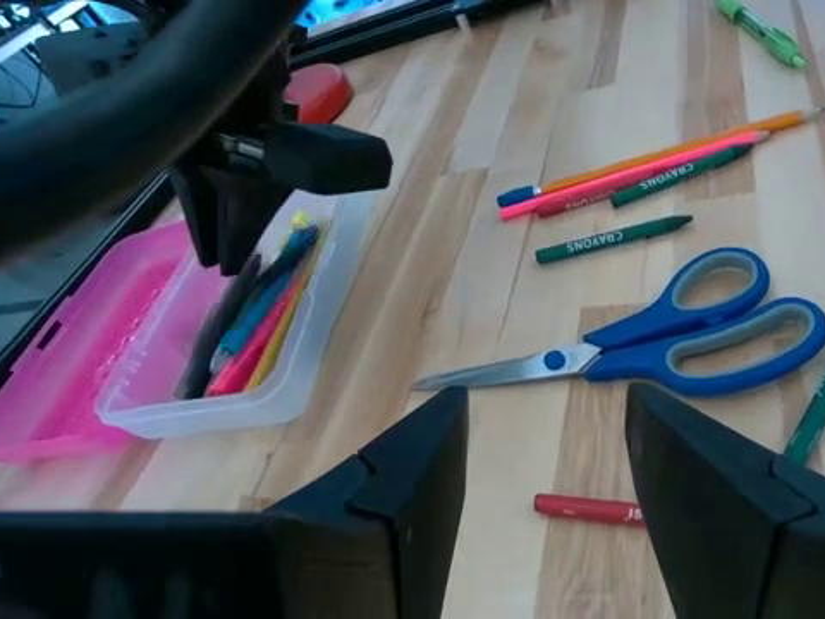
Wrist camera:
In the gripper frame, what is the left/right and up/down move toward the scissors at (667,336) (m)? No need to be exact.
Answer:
The alignment correction needed for the scissors at (667,336) in the end effector's frame is 0.07 meters to the right and 0.04 meters down.
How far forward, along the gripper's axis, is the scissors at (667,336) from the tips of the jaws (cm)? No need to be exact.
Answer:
About 14 centimeters, forward only.
